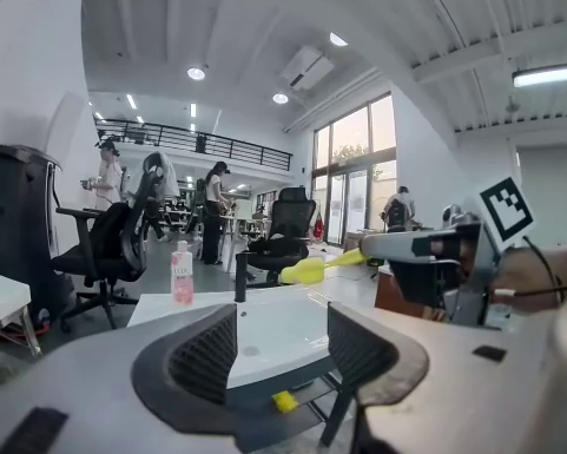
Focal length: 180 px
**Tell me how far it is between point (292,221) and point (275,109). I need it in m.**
Roughly 5.620m.

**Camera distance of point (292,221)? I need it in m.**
Somewhere near 1.818m.

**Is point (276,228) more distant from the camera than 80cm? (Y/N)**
Y

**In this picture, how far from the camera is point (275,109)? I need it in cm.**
Roughly 555.0cm from the viewpoint.

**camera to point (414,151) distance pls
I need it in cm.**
It's roughly 283.6cm from the lens.

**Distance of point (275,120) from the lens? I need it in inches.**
Approximately 235.6in.

